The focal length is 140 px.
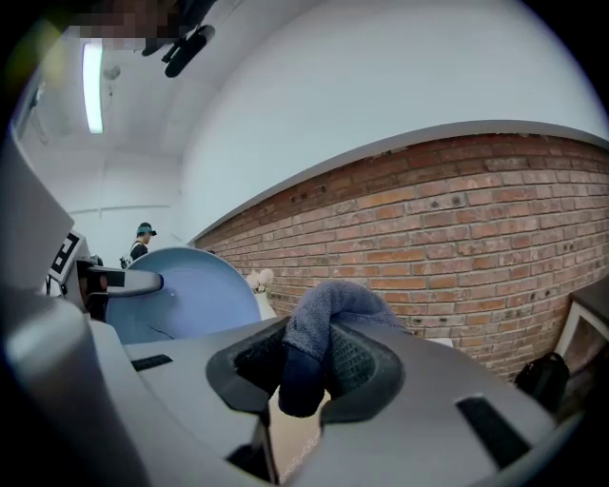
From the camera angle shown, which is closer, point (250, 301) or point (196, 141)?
point (250, 301)

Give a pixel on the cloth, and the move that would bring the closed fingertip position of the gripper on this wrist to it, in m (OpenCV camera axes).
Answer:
(308, 322), offset (0.009, -0.001, -0.019)

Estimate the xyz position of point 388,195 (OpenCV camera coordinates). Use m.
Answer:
(0.335, -0.195, 0.517)

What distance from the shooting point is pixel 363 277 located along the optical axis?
2.008 ft

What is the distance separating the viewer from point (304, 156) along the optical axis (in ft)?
1.825

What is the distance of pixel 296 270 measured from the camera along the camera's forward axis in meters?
0.843

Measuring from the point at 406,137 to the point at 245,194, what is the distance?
2.868 feet

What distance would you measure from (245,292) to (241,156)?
0.953 m

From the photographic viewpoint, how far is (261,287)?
568 millimetres

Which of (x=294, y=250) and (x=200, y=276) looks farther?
(x=294, y=250)

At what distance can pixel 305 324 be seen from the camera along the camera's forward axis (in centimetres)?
8.7

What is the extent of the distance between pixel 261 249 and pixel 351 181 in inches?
29.91

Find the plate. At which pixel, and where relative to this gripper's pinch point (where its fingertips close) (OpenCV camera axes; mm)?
[181, 296], offset (-195, 32, 77)

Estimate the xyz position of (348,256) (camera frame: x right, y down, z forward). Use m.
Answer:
(0.199, 0.057, 0.644)

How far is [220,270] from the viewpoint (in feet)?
0.755

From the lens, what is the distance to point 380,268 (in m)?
0.565

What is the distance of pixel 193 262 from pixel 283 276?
743mm

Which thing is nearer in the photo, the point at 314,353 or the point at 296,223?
the point at 314,353

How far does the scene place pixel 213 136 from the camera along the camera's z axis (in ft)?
3.688
